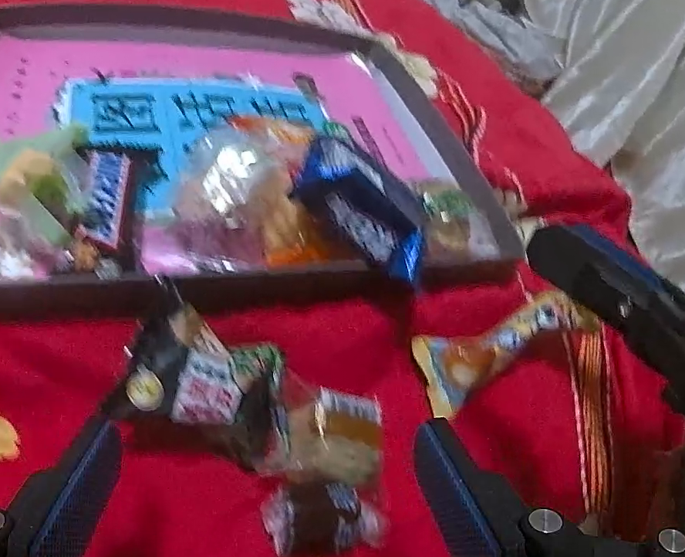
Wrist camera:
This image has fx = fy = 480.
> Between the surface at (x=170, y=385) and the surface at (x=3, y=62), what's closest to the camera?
The surface at (x=170, y=385)
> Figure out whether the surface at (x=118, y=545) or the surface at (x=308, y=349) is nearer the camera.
The surface at (x=118, y=545)
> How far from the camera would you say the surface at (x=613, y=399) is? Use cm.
28.1 cm
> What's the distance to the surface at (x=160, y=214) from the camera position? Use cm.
20.6 cm
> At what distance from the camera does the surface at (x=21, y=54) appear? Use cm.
22.6 cm
